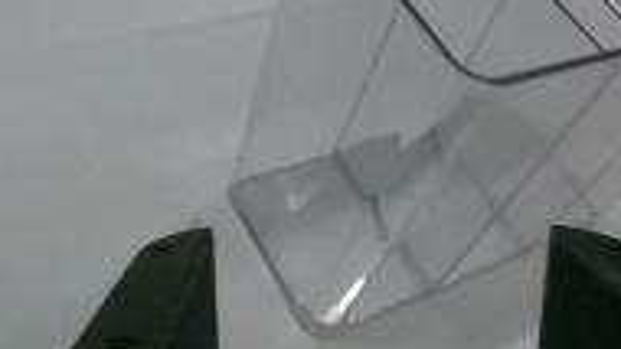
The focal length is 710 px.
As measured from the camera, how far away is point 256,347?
190 millimetres

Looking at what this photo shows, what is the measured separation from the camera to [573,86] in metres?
0.141

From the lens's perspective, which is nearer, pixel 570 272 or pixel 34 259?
pixel 570 272

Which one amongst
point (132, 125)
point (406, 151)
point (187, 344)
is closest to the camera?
point (187, 344)

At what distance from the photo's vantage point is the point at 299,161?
0.178 meters

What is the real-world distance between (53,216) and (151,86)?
61mm

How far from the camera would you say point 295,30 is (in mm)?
167

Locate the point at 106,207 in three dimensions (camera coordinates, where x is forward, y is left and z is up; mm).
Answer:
(207, 59, -10)

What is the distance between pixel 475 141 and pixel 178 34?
15.2 cm

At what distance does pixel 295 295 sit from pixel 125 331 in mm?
126

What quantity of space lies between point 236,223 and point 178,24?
0.293 feet

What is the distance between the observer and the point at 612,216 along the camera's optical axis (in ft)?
0.857

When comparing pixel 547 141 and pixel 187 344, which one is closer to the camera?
pixel 187 344

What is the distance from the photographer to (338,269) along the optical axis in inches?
6.92

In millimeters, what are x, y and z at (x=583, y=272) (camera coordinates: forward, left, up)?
(91, -36, -13)

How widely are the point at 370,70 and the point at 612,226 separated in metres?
0.155

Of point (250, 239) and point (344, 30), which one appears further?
point (250, 239)

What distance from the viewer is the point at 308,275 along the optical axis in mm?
188

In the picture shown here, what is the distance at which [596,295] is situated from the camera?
87 millimetres

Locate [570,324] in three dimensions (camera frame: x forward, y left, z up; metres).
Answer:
(0.094, -0.035, -0.020)

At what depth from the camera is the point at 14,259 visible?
0.189 m

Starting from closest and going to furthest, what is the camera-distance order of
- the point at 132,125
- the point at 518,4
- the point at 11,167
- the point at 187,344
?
the point at 187,344 < the point at 518,4 < the point at 11,167 < the point at 132,125

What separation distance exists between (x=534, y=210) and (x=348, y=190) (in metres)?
0.067
